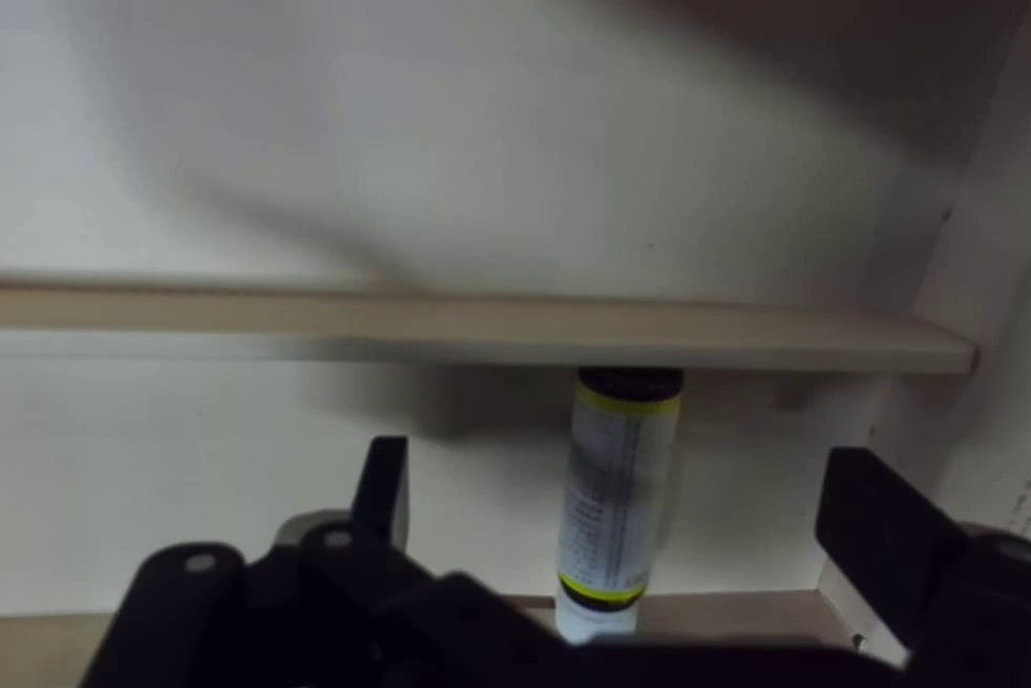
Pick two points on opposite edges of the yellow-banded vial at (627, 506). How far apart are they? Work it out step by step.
Physical span ≈ 2.4 cm
Edge pixels: (564, 499), (667, 511)
Span in the image = sqrt((667 - 564)^2 + (511 - 499)^2) = 104 px
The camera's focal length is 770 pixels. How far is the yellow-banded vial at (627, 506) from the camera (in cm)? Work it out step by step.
Depth = focal length * physical span / span in the image = 770 * 2.4 / 104 = 17.8 cm
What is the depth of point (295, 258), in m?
0.16
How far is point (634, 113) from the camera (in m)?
0.16
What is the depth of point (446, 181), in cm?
16.0
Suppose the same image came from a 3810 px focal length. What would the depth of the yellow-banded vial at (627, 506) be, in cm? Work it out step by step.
Depth = focal length * physical span / span in the image = 3810 * 2.4 / 104 = 87.9 cm
